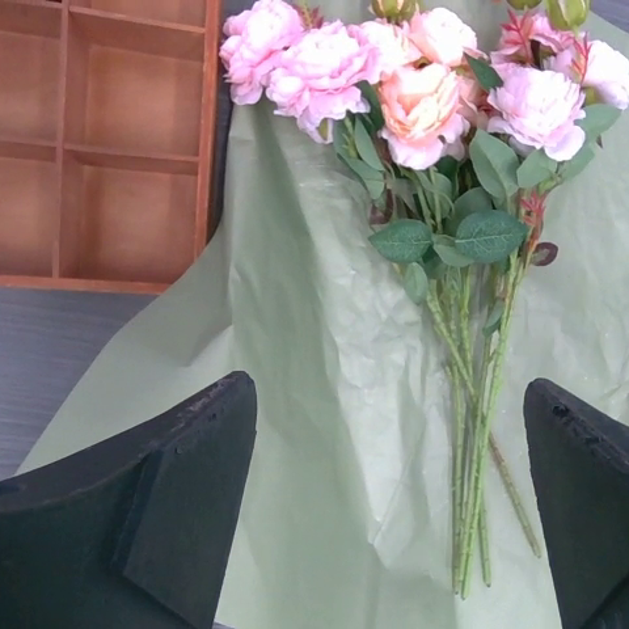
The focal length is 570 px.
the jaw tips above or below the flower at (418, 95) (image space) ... below
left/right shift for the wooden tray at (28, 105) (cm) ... 24 to the left
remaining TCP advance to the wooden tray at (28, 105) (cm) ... 27
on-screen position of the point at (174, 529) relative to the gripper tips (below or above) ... below
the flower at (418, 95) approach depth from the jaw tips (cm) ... 26
